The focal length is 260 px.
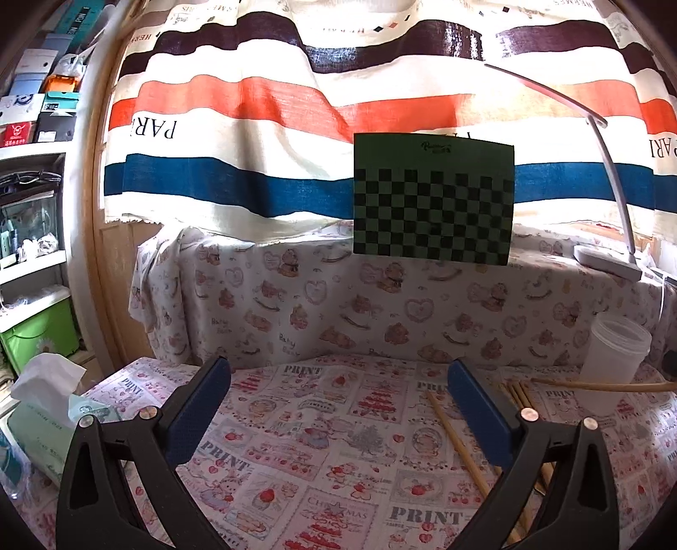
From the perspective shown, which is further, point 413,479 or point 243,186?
point 243,186

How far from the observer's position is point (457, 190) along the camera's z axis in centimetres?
23.0

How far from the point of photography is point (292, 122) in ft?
0.96

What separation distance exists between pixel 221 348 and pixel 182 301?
111 millimetres

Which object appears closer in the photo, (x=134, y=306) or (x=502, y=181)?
(x=502, y=181)

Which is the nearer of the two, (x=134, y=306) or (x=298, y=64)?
(x=298, y=64)

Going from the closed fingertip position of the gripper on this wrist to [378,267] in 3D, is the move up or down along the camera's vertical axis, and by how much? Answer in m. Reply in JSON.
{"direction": "up", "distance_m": 0.053}

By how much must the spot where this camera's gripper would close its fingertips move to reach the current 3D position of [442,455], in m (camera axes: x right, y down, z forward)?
(0.092, 0.114, 0.044)

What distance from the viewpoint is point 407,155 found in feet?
0.76

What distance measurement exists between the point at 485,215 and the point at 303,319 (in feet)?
0.83

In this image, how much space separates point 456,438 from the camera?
7.47 inches

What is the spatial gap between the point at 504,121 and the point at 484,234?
0.843 feet

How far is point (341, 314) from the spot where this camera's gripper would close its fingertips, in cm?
19.9

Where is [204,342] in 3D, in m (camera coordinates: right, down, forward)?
(-0.217, 0.097, 0.379)

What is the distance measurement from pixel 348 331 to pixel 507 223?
0.768ft

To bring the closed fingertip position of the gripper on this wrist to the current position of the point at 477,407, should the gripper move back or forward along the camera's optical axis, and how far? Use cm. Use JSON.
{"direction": "back", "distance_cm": 5.7}

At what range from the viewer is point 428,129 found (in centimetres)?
34.1

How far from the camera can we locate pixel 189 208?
342 millimetres

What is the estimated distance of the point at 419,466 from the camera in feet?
0.55

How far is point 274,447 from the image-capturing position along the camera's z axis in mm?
191

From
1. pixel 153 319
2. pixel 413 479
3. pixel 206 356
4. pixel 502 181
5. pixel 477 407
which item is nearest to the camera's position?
pixel 477 407

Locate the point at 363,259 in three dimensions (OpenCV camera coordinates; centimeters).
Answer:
(3.1, -2.6, 30.2)

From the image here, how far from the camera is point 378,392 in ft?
0.88

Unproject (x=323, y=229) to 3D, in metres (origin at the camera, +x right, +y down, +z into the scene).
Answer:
(-0.020, -0.077, 0.376)

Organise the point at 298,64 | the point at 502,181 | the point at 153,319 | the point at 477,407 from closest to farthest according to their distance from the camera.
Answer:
the point at 477,407, the point at 502,181, the point at 298,64, the point at 153,319

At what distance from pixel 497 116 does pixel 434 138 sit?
0.23m

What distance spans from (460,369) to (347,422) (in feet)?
0.56
